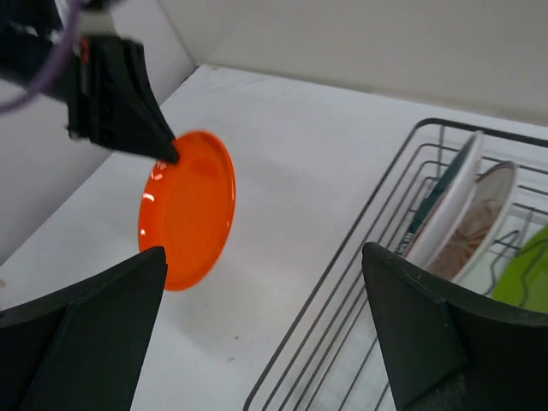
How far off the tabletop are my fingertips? About 12.2 inches.
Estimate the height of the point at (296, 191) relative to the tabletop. About 0.0 inches.
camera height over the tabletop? About 17.1 inches.
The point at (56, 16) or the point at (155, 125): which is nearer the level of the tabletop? The point at (155, 125).
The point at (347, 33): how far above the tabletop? About 4.5 inches.
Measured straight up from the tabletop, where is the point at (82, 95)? About 11.9 inches.
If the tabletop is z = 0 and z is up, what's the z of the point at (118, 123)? About 10.6 inches.
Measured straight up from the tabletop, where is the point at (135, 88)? About 11.0 inches.
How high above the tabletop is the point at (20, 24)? About 13.9 inches.
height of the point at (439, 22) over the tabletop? About 5.5 inches.
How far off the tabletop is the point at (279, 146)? About 0.0 inches.
